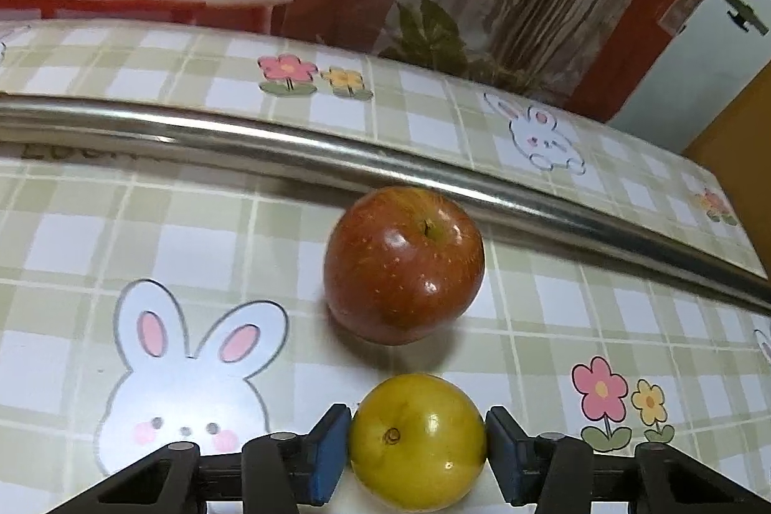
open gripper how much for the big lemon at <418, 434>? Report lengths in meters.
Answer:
0.042
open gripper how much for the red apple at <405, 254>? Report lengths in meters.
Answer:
0.062
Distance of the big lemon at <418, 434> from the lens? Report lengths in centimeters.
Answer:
13.1
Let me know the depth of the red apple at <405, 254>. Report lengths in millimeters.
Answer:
166
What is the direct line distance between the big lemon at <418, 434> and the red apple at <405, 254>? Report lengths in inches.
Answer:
2.6
